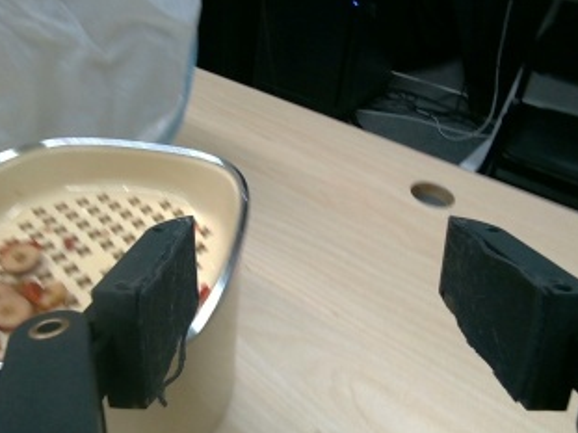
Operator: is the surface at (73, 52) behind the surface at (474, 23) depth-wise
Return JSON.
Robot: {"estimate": false}
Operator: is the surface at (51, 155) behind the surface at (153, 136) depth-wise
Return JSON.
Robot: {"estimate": false}
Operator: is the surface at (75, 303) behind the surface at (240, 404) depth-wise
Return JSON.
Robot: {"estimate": false}
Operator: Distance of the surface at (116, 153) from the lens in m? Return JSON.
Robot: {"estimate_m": 0.232}
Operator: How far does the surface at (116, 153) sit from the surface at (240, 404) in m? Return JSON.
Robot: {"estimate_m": 0.170}
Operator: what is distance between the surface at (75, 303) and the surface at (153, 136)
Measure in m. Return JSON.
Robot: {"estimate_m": 0.151}
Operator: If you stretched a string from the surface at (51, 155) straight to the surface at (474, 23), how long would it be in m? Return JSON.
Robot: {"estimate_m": 2.115}
